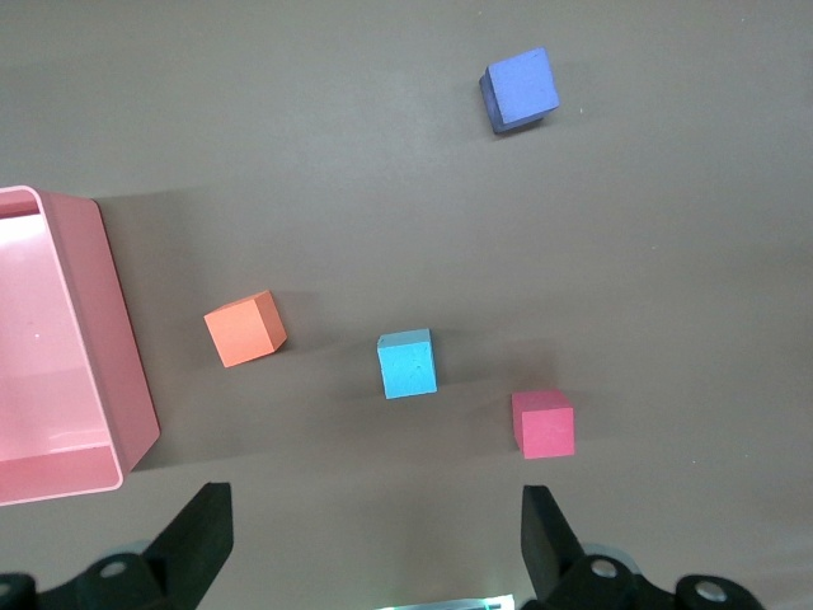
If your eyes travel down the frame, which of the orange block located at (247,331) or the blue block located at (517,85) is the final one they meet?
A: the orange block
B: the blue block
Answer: A
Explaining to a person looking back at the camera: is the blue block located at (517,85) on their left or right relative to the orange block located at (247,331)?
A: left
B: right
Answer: A
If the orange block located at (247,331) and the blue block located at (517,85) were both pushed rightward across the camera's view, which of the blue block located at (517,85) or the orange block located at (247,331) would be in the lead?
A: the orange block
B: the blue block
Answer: B
